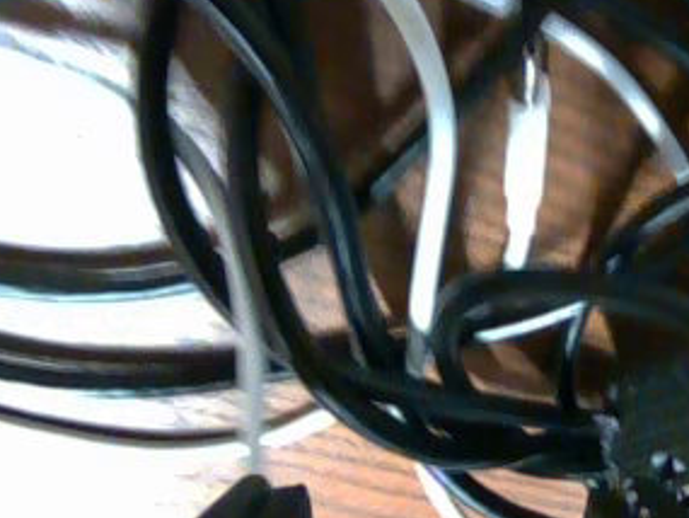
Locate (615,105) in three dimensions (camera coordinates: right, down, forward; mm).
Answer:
(42, -24, 116)

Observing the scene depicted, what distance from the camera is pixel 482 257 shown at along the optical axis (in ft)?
0.420

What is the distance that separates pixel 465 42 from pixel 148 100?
0.043m

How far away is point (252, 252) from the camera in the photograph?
11.1 cm

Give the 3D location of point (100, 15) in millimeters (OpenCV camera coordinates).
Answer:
(-29, -30, 100)

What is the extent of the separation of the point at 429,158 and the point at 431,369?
0.121ft

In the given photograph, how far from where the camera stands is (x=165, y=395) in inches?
5.14

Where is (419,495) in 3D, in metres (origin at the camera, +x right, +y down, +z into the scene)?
(0.016, 0.048, 0.159)

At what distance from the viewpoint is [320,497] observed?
0.154 m

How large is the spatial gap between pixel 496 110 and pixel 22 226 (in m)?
0.068

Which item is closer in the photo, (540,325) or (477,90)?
(477,90)

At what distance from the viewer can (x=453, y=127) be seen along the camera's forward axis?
106mm

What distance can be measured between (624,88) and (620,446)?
0.056 m

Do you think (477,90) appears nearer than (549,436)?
Yes

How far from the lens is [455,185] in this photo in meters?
0.120

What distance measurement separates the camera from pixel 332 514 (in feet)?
0.515

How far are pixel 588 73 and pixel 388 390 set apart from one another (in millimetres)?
56

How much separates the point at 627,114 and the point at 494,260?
0.032 m

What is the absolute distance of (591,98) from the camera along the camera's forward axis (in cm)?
11.5

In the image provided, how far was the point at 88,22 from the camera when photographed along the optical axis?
0.100 meters
